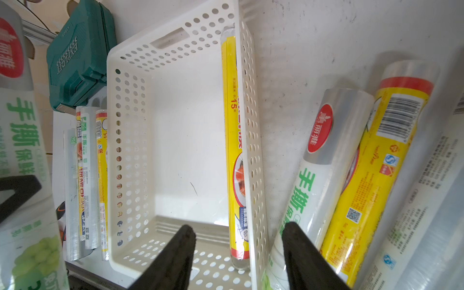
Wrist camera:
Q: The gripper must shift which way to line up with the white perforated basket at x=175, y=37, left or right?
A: left
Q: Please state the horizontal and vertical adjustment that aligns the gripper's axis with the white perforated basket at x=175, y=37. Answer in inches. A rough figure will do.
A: left by 4 in, up by 4 in
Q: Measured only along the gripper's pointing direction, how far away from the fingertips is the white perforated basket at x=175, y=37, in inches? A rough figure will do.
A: about 9 in
